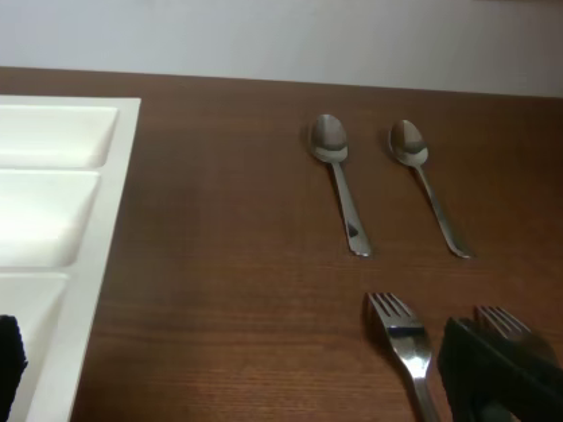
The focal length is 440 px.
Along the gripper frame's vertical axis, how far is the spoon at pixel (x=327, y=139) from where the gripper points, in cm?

8.1 centimetres down

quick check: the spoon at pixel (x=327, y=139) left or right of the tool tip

Right

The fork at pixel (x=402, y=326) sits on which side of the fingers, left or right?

Right

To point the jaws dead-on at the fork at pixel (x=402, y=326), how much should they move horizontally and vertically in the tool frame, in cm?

10.9 centimetres right, 12.8 centimetres down

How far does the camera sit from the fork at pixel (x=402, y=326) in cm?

27.3 centimetres

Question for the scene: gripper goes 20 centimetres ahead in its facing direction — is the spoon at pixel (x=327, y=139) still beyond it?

Yes

